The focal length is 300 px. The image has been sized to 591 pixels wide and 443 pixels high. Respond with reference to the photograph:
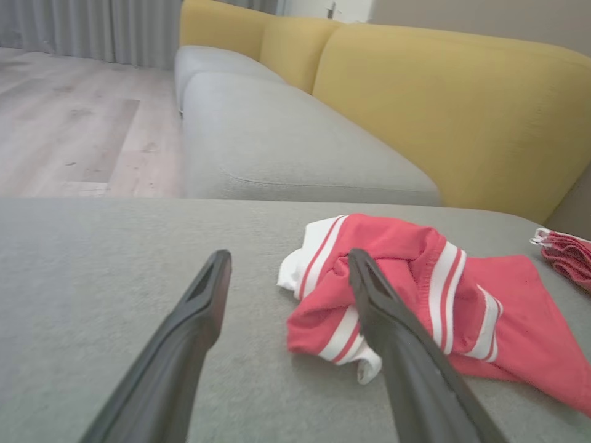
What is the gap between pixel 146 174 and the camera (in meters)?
1.15

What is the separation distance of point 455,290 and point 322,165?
0.45 metres

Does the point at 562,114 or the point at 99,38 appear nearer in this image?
the point at 562,114

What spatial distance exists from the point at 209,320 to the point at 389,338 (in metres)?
0.05

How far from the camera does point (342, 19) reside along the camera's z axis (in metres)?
1.92

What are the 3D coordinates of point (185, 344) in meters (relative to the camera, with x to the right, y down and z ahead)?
(-0.026, 0.029, 0.068)

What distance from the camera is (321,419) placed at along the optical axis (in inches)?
6.60

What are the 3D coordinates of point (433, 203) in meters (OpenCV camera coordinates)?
(0.325, -0.042, 0.714)

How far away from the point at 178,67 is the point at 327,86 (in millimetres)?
1026

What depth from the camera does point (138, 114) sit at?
68.23 inches

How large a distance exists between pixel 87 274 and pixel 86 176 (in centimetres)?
104.2

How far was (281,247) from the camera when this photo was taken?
0.984ft

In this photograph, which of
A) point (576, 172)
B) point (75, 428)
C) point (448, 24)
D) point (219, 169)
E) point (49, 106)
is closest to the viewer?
point (75, 428)

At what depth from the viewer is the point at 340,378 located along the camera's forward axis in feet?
0.63

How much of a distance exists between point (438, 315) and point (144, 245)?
241mm

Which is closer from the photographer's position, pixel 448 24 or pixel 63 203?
pixel 63 203

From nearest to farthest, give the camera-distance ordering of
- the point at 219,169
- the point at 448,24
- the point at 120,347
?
the point at 120,347, the point at 219,169, the point at 448,24

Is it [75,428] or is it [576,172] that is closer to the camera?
[75,428]

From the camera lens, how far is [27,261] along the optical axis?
0.22 metres

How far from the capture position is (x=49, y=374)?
0.15m

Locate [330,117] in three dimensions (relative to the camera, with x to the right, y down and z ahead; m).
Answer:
(0.114, -0.334, 0.981)

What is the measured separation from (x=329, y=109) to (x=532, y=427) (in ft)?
3.58

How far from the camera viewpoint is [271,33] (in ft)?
7.25
